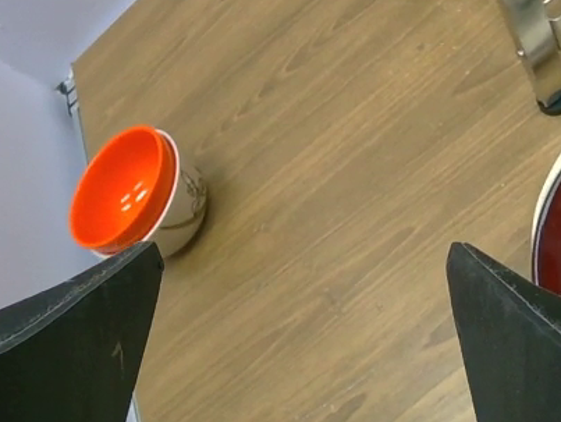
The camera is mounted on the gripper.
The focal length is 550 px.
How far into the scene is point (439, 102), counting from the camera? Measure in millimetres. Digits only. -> 396
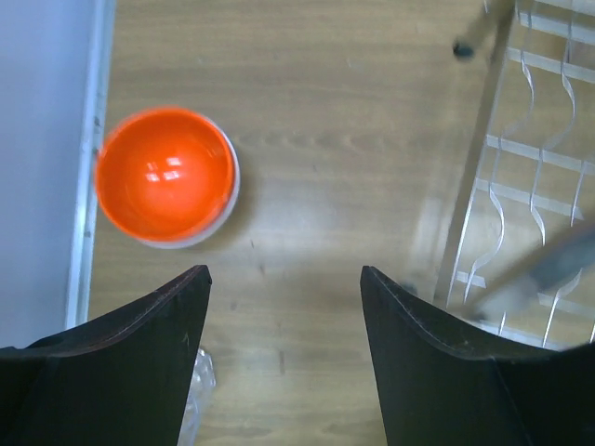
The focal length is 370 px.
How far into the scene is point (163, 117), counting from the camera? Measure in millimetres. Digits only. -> 300
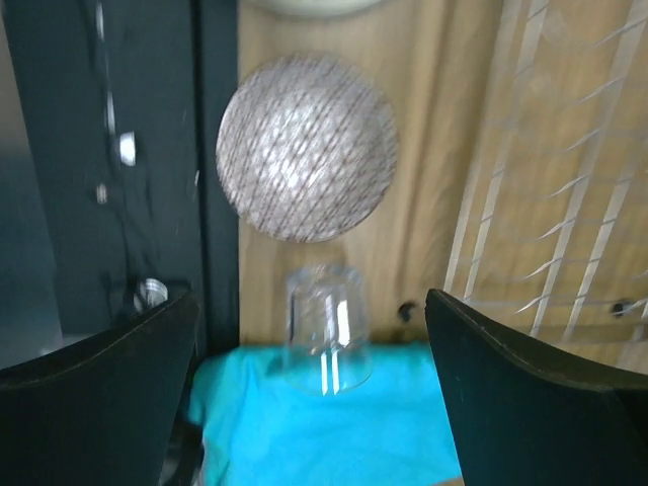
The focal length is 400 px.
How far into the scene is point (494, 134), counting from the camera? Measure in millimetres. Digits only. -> 355
